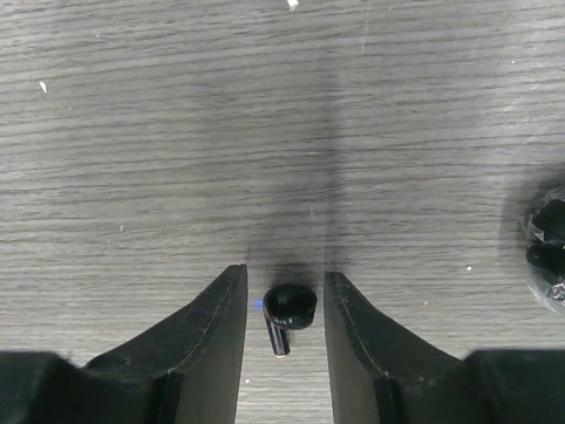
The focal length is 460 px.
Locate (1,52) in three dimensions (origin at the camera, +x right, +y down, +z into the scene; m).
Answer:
(-0.083, -0.048, 0.139)

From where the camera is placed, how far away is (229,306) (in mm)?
109

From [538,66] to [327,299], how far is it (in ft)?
0.274

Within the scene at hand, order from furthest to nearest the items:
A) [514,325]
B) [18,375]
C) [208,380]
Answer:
[514,325] > [208,380] > [18,375]

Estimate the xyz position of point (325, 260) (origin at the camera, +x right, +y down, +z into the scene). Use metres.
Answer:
(0.014, 0.016, 0.150)

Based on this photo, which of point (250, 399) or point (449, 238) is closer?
point (449, 238)

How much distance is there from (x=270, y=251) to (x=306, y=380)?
56mm

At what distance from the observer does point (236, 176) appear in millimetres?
143

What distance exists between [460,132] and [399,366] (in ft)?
0.260

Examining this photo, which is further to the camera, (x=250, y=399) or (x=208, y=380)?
(x=250, y=399)

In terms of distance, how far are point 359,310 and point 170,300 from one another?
84 mm

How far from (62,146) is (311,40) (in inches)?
3.35

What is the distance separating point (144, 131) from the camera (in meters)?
0.142

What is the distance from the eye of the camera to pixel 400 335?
0.297 ft

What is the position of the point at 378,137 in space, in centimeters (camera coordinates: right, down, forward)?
(2.7, -2.1, 13.2)

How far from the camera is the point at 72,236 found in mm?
161

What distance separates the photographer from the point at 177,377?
6.3 centimetres

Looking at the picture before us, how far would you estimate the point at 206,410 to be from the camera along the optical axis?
0.256 feet

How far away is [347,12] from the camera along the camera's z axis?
12.1cm

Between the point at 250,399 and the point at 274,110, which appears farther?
the point at 250,399

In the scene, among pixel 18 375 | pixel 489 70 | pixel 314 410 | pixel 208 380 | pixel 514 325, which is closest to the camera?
pixel 18 375

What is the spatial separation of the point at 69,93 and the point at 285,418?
142 millimetres

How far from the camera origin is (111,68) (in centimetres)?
13.6
